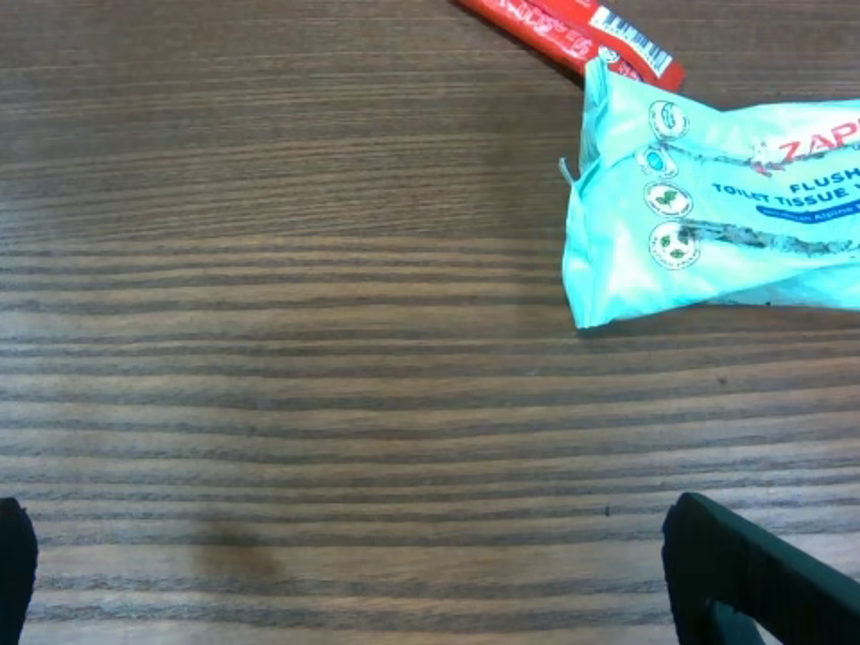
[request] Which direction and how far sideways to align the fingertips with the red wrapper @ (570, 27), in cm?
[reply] Right 7.4 cm.
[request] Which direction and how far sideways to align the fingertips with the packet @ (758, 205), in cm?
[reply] Right 11.8 cm.
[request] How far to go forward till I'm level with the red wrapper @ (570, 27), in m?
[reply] 0.160 m.
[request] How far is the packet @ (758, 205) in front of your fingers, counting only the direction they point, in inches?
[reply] 3.9 in.
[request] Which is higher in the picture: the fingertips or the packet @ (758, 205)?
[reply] The packet @ (758, 205).
